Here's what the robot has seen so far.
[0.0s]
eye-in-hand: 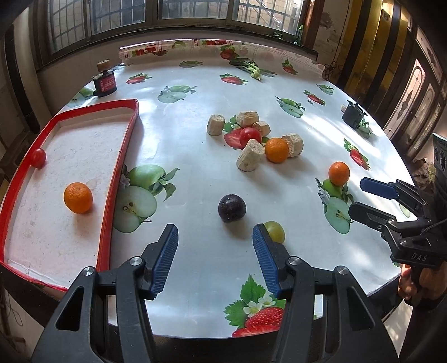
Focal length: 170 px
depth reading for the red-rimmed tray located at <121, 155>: 0.182m.
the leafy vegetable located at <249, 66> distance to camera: 0.469m.
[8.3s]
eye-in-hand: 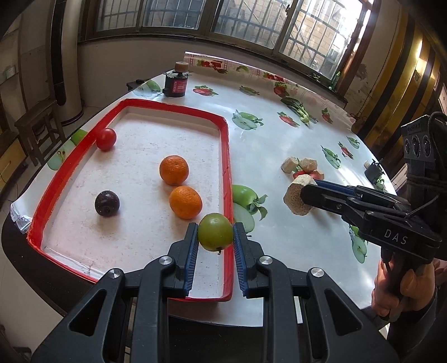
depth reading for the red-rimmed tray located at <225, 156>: 0.251m.
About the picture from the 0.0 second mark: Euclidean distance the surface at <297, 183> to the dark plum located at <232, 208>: 0.112m.
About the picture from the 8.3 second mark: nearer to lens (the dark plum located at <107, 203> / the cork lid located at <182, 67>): The dark plum.
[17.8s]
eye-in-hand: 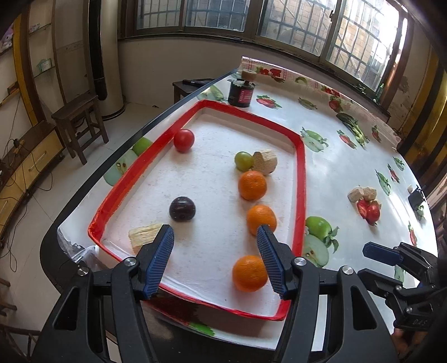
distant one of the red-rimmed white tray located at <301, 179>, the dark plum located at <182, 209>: The red-rimmed white tray.
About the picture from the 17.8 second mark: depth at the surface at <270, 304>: 0.134m.
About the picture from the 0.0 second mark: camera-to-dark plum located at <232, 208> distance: 0.163m.
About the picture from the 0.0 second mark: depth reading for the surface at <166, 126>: 0.259m.
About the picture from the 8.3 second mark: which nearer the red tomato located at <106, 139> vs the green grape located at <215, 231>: The green grape.
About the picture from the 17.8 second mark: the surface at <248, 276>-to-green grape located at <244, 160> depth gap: 0.098m.
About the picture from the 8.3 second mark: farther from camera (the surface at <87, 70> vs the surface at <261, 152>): The surface at <87, 70>.
